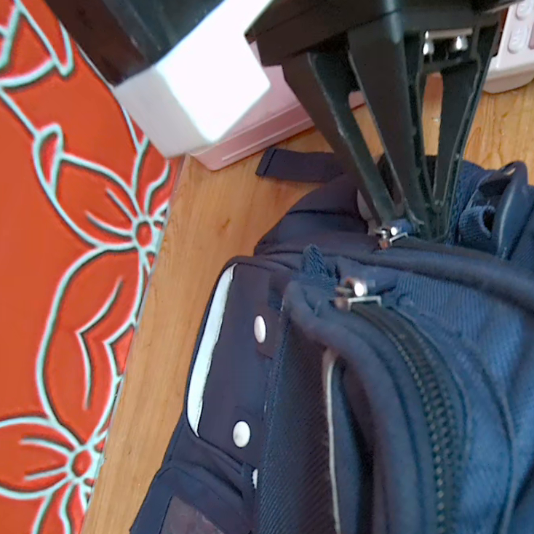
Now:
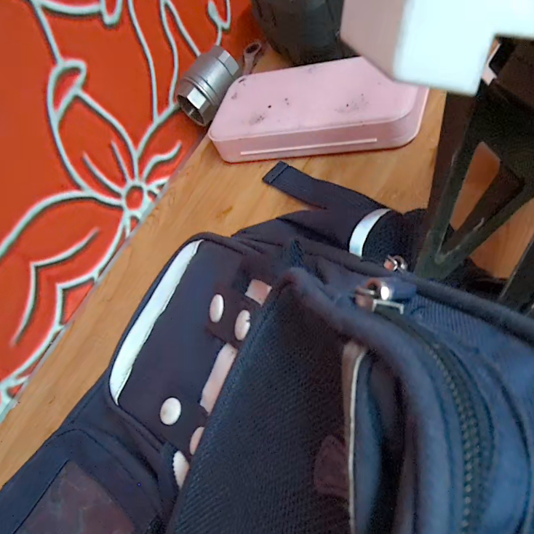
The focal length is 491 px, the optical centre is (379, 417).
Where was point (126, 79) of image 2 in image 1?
[100, 121]
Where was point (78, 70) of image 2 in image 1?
[55, 134]
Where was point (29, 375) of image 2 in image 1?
[107, 429]
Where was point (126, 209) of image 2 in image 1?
[141, 248]
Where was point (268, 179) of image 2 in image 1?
[261, 171]
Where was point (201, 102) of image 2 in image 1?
hidden
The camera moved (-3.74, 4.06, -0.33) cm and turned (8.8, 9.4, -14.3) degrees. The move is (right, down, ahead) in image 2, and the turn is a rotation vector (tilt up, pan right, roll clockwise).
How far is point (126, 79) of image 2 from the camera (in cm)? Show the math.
Same point in image 1: (100, 121)
Lens distortion: small, but non-square pixels can throw off triangulation
Depth by eye ≈ 47.1 cm
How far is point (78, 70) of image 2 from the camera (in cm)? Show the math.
Same point in image 1: (55, 134)
Lens distortion: small, but non-square pixels can throw off triangulation
Depth by eye ≈ 43.4 cm
